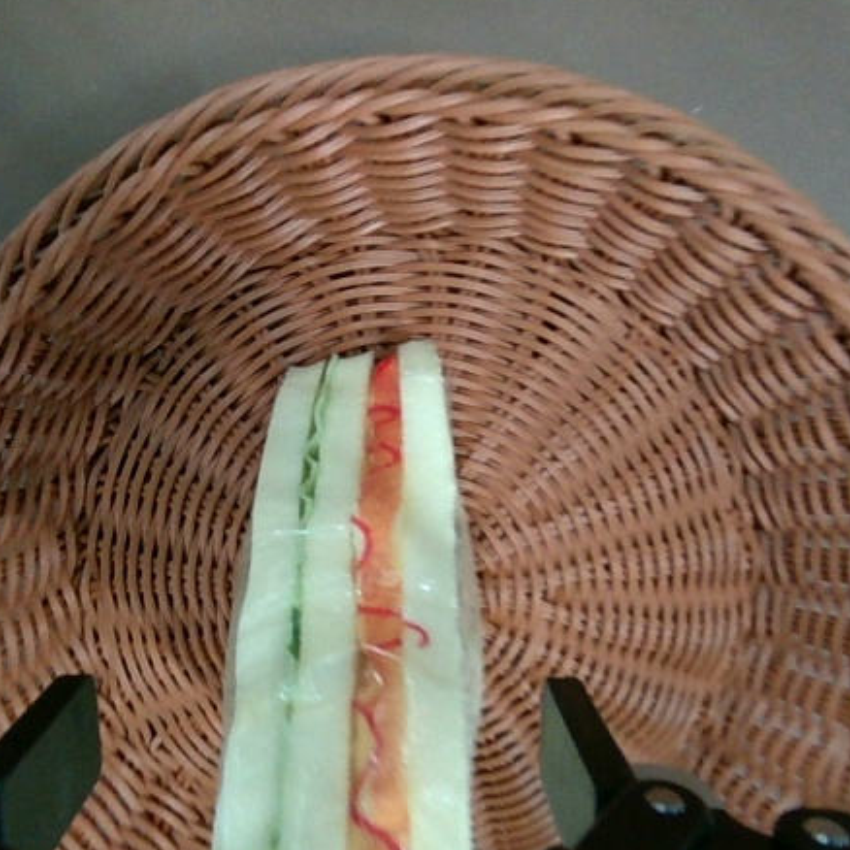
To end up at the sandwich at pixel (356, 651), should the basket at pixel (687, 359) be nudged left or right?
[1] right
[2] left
2
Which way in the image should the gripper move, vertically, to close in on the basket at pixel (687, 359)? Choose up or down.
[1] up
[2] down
1
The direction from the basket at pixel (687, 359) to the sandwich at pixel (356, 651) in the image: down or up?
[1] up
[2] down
2
